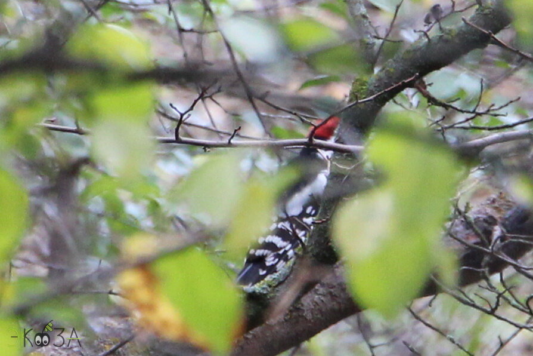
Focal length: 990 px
* **required jaw opening for the green leaf at pixel (397, 221):** 1.6 inches
* **depth at the green leaf at pixel (397, 221):** 15.9 inches
